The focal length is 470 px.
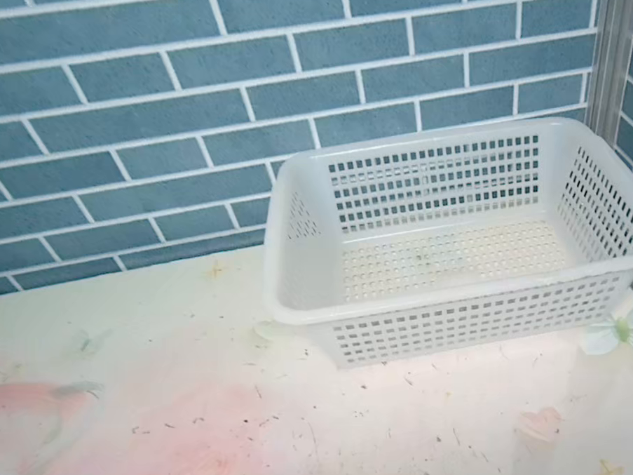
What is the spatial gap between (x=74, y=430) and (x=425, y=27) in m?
0.506

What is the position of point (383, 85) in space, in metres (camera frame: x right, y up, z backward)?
(0.084, 0.159, -0.572)

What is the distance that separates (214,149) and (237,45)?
0.371 feet

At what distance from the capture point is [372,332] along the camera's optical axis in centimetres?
40.3

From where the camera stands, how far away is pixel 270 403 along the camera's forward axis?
445 millimetres

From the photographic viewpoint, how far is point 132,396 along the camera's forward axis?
0.498 metres

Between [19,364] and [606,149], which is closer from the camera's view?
[606,149]

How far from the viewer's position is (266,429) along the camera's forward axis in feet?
1.396

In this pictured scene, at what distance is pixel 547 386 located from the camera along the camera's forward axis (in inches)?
14.72

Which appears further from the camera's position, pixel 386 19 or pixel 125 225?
pixel 125 225

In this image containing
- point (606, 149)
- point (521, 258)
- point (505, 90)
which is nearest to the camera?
point (606, 149)

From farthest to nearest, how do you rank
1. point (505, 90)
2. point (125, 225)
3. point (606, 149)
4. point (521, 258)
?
point (125, 225), point (505, 90), point (521, 258), point (606, 149)

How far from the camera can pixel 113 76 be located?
23.30 inches

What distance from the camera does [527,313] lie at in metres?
0.388

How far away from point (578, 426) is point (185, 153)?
0.511 meters

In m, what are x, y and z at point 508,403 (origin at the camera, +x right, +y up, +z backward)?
(0.165, -0.134, -0.372)

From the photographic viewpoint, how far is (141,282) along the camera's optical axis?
64.4cm

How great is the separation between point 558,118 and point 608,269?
261 mm

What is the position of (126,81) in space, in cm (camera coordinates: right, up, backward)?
(-18.0, 14.2, -59.3)

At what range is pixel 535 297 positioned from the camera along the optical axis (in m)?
0.367

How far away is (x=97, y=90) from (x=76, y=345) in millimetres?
249

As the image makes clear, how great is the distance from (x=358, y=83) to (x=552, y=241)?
0.281 meters

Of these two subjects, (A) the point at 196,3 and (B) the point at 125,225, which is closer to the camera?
(A) the point at 196,3
